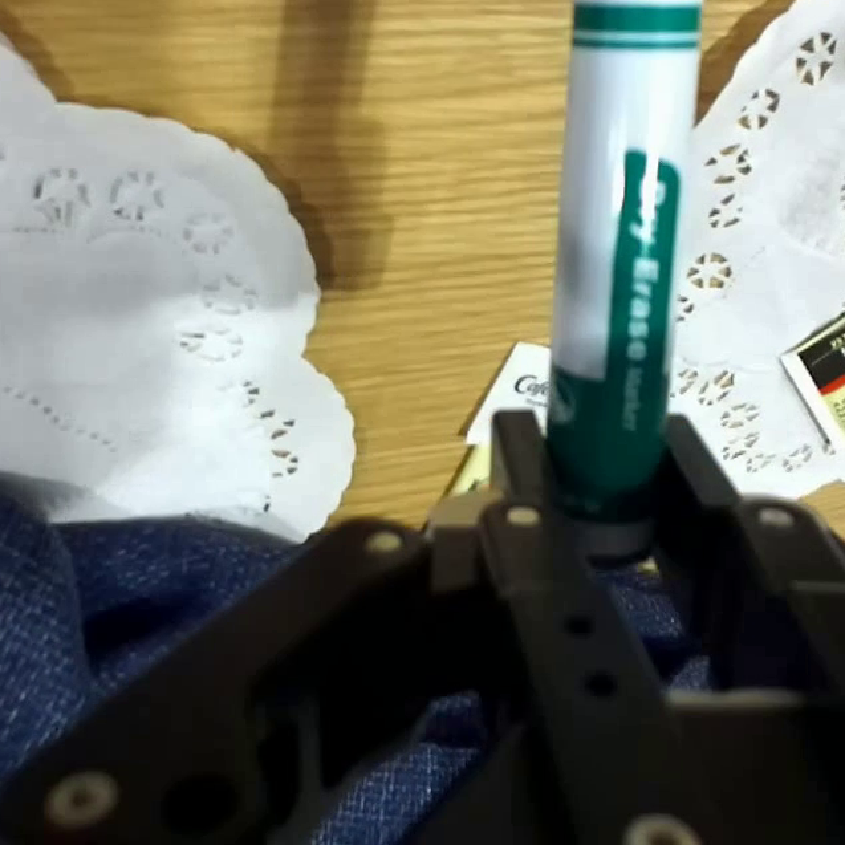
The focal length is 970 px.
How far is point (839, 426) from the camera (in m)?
0.331
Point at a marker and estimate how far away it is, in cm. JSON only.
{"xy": [590, 449], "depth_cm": 14.7}
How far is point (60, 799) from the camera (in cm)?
8.1
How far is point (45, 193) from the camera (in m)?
0.201
